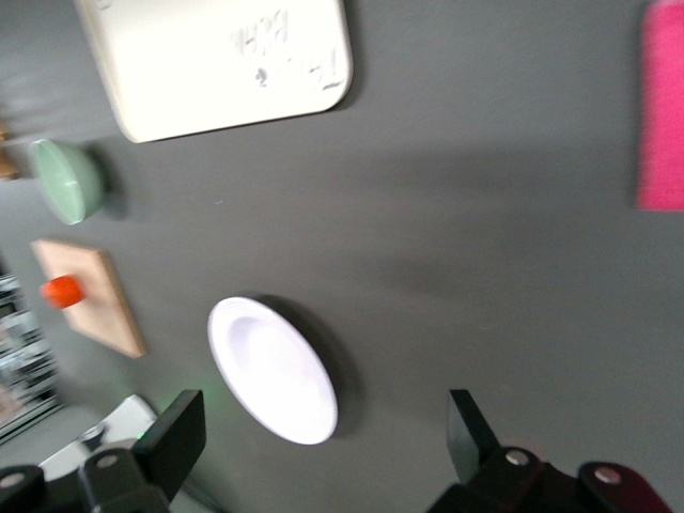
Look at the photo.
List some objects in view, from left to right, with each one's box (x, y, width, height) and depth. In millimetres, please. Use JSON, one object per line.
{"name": "green bowl", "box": [30, 139, 75, 85], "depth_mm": 688}
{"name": "wooden cutting board", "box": [32, 239, 114, 119], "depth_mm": 885}
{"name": "white tray", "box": [75, 0, 278, 142], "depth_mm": 460}
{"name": "white oval plate", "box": [207, 297, 131, 148], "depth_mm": 574}
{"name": "pink towel", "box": [637, 0, 47, 211], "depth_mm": 229}

